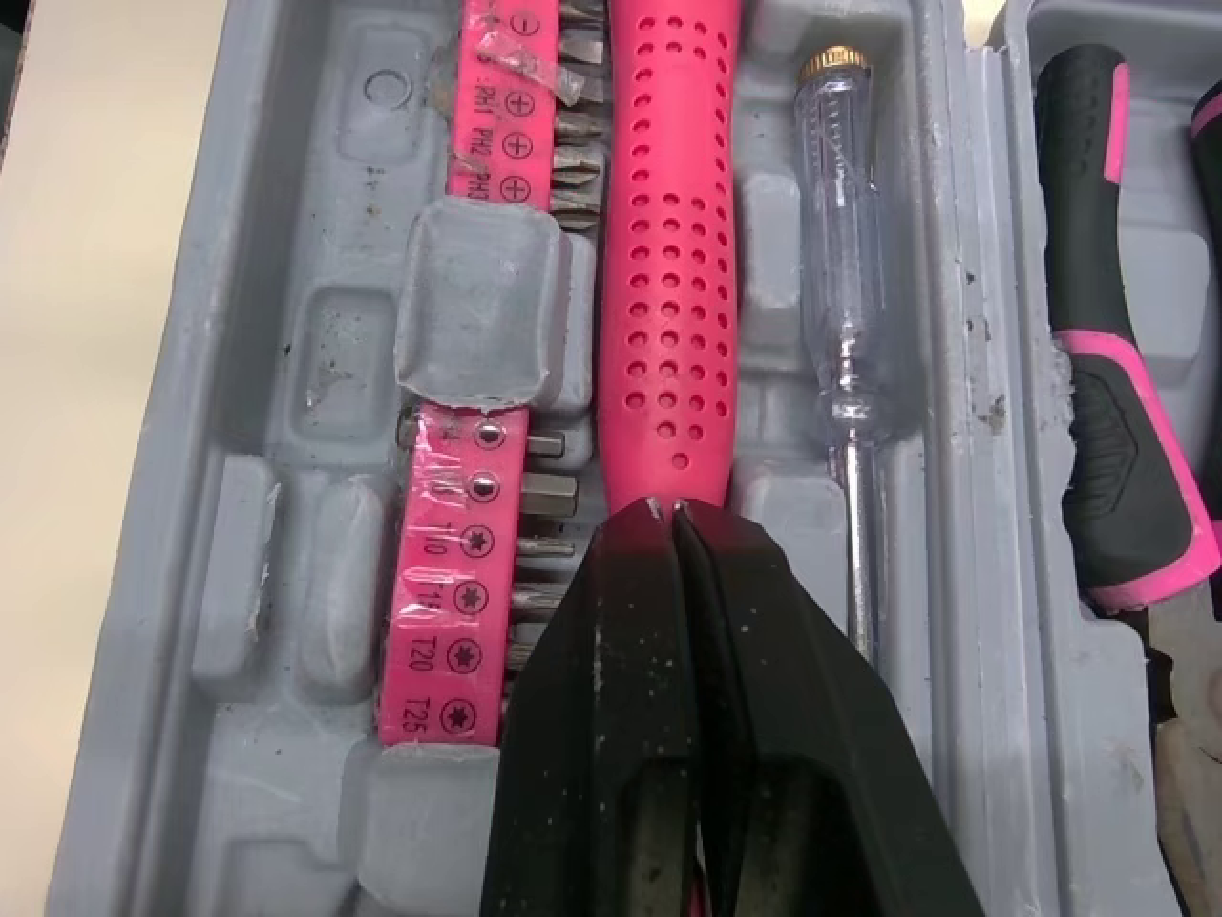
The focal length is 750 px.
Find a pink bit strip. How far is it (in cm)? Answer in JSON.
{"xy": [478, 516], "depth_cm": 10.3}
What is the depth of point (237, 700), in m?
0.101
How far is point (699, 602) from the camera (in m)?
0.075
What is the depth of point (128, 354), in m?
0.120
